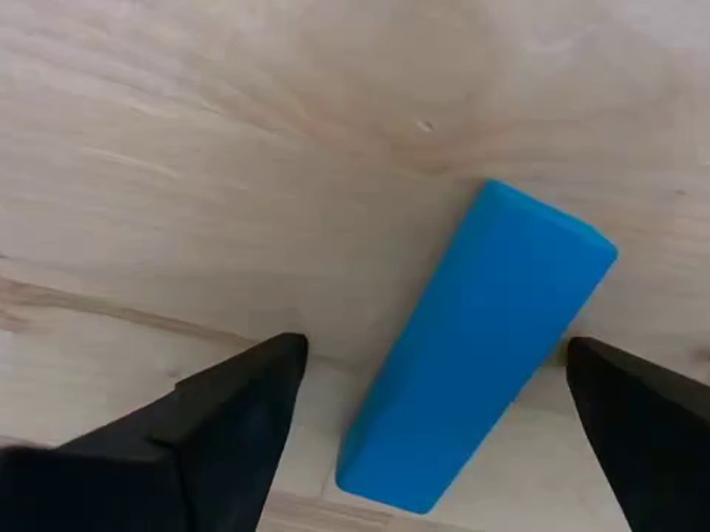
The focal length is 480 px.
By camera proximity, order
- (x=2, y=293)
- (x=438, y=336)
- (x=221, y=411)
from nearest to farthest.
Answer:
1. (x=221, y=411)
2. (x=438, y=336)
3. (x=2, y=293)

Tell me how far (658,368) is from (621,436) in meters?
0.014

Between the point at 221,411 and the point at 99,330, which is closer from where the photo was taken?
the point at 221,411

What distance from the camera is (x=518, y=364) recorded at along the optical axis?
0.089m

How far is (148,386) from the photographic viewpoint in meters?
0.120

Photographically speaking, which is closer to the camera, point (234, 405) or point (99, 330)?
point (234, 405)

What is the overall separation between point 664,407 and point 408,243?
53 mm

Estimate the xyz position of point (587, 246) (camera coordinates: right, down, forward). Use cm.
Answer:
(4.0, -0.3, 7.8)

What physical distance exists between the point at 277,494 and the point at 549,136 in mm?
115

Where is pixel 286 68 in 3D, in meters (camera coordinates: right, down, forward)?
(-0.012, -0.035, 0.085)

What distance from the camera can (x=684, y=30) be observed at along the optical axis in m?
0.076

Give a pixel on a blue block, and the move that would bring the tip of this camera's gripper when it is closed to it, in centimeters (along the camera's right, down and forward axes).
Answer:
(479,340), offset (0.4, -0.5, -2.0)

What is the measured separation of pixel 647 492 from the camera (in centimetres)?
7.6

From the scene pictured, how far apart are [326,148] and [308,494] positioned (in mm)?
95

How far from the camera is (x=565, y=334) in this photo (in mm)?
103

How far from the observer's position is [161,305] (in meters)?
0.109

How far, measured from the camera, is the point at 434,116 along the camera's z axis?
0.086m

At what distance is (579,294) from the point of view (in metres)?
0.082
